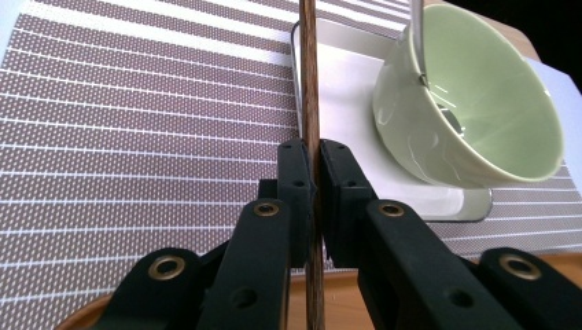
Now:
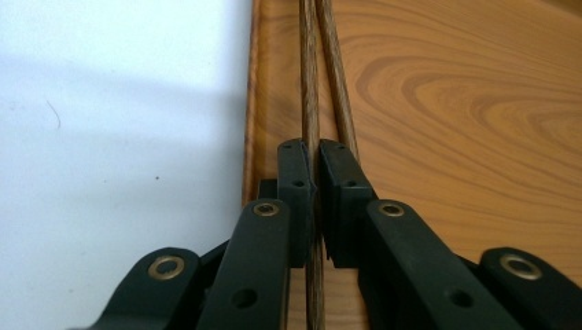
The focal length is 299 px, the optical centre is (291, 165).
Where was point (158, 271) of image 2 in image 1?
on the gripper
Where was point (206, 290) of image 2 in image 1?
on the gripper
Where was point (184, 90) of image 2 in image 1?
out of view
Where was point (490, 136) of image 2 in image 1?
out of view
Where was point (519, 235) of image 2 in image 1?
out of view
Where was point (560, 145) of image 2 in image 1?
out of view
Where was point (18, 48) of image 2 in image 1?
out of view
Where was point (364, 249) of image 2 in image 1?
on the gripper
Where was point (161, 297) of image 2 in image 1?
on the gripper
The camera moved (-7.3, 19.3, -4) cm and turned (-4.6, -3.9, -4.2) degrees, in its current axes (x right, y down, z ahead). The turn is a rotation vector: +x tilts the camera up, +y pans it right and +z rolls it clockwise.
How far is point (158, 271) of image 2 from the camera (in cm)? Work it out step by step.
Same point in image 1: it moves with the camera, so can't triangulate
Estimated depth: about 5.9 cm
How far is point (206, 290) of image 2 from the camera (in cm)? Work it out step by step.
Same point in image 1: it moves with the camera, so can't triangulate
Estimated depth: about 6.4 cm
